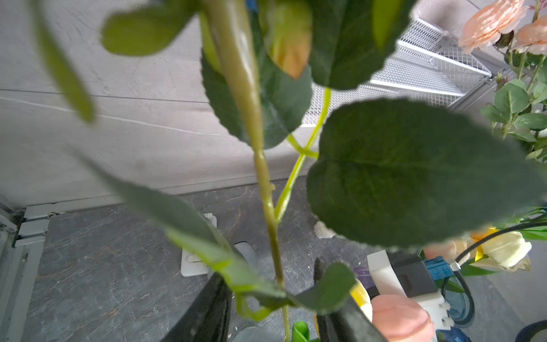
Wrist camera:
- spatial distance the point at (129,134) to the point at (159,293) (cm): 26.4
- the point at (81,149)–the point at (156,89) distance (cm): 17.0
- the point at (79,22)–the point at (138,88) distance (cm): 8.2
